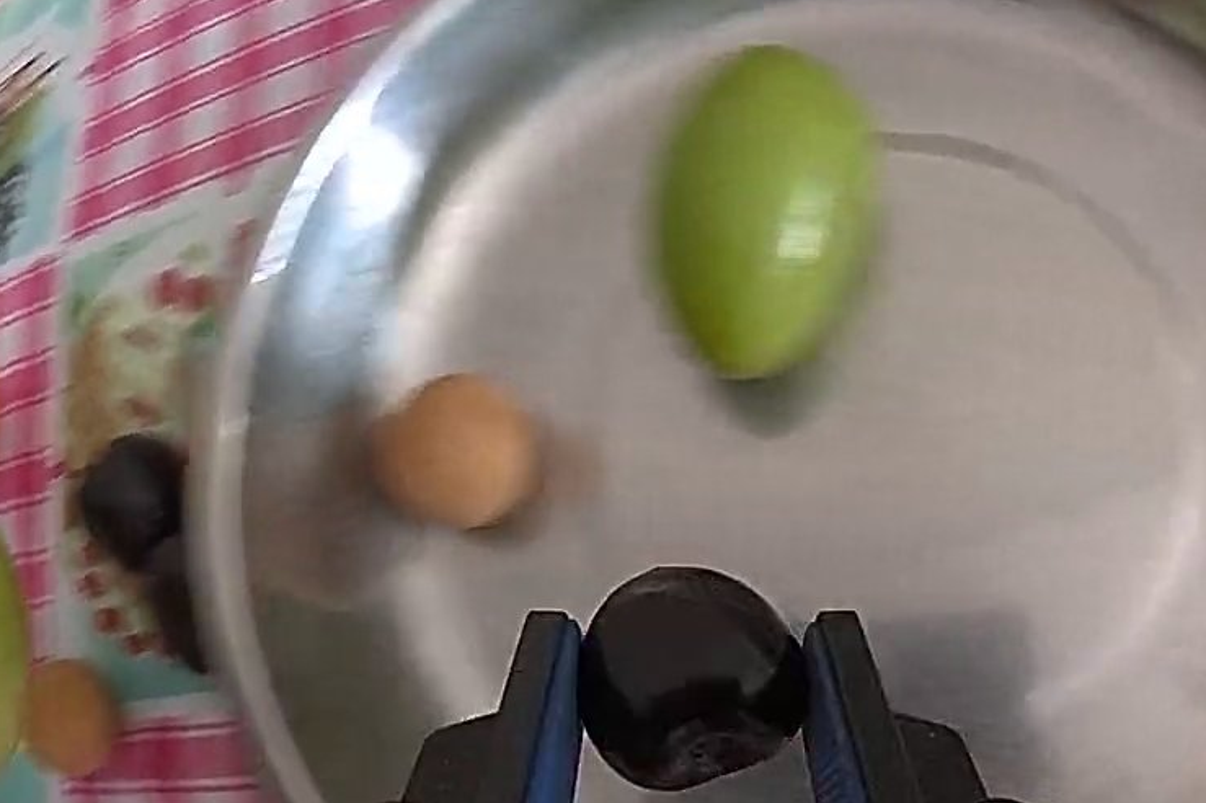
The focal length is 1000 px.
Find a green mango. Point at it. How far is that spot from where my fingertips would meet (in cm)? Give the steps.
Where the fingertips would meet: pixel (689, 661), depth ≈ 12.9 cm
Green mango: pixel (771, 173), depth ≈ 15.3 cm
Ahead = object depth - fingertip depth = 15.3 - 12.9 = 2.4 cm
Right of the fingertips ≈ 1.3 cm
Down from the fingertips ≈ -6.9 cm
Straight-line distance = sqrt(ahead^2 + right^2 + down^2) = sqrt(2.4^2 + 1.3^2 + (-6.9)^2) = 7.4 cm
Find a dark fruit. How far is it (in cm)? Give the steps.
Position in the image: (689, 674)
Opposite edges: (647, 571), (725, 774)
Span in the image = sqrt((725 - 647)^2 + (774 - 571)^2) = 217 px
Real span ≈ 2.6 cm
Depth = focal length * real span / span in the image = 1000 * 2.6 / 217 = 12.0 cm
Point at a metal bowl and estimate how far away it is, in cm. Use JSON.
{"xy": [1179, 446], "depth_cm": 15.9}
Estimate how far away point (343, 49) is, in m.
0.23
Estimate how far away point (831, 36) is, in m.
0.20
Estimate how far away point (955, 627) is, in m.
0.16
